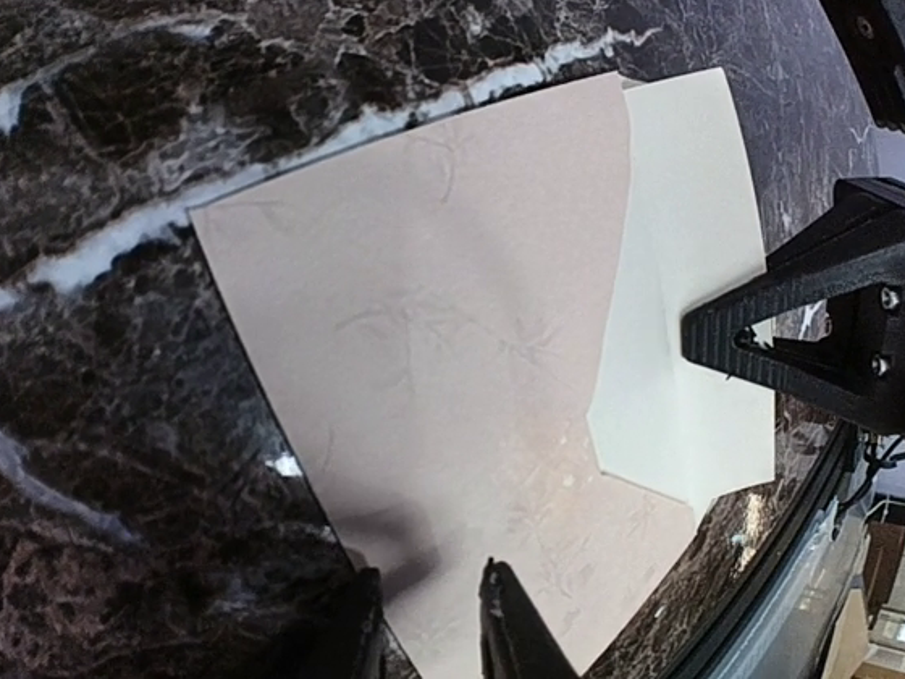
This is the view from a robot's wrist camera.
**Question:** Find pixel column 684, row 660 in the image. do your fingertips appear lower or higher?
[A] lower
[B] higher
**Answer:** B

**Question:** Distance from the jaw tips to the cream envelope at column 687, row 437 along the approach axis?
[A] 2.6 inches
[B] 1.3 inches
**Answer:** A

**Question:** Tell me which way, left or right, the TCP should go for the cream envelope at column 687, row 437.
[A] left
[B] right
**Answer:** B

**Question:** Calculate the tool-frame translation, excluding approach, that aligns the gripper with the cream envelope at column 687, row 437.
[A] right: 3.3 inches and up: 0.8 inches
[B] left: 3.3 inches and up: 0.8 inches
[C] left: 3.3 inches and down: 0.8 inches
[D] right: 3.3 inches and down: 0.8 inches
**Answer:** D

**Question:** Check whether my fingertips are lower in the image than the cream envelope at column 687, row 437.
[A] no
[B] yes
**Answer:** B

